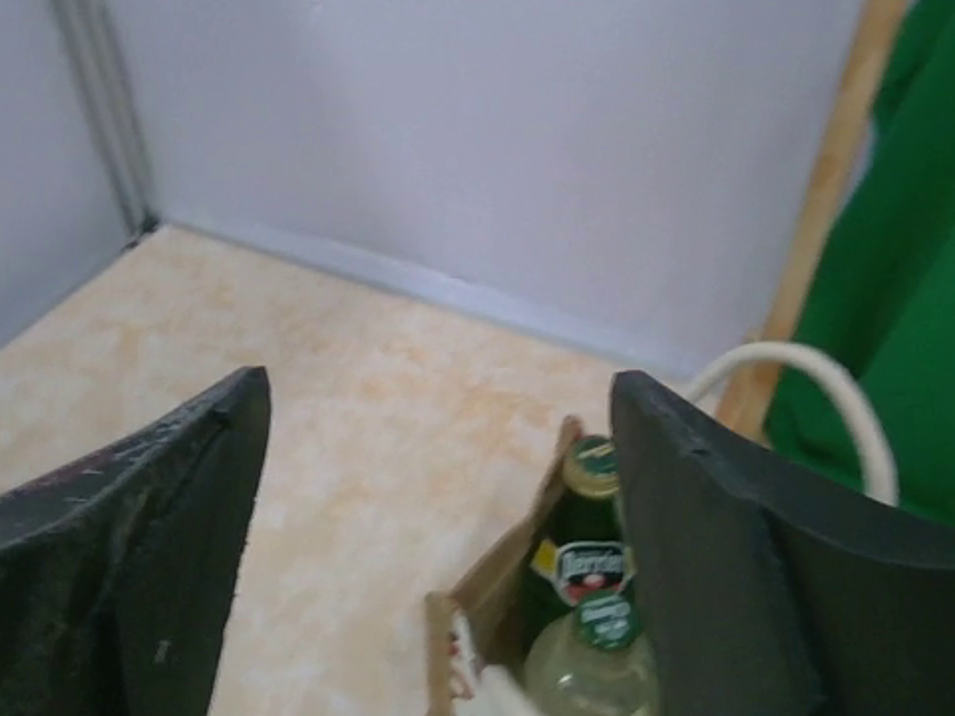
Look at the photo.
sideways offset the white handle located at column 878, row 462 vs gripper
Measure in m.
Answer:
Right: 0.17m
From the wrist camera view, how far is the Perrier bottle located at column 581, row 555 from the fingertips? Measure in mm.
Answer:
About 273mm
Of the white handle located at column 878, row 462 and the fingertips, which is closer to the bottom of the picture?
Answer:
The white handle located at column 878, row 462
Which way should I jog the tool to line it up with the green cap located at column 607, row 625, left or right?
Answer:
Right
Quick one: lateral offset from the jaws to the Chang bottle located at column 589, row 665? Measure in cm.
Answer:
Right: 6cm
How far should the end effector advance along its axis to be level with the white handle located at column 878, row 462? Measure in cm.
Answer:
About 6cm
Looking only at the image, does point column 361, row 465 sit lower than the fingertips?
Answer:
Yes
